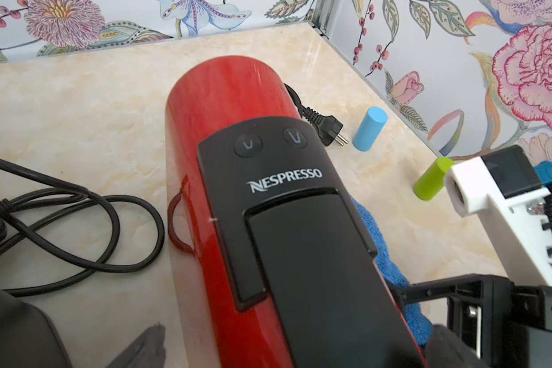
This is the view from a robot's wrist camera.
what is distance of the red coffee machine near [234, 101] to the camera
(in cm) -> 14.8 cm
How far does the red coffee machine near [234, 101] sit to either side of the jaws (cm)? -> Left 3.1 cm
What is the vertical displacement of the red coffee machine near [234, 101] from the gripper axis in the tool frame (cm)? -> Up 5.2 cm
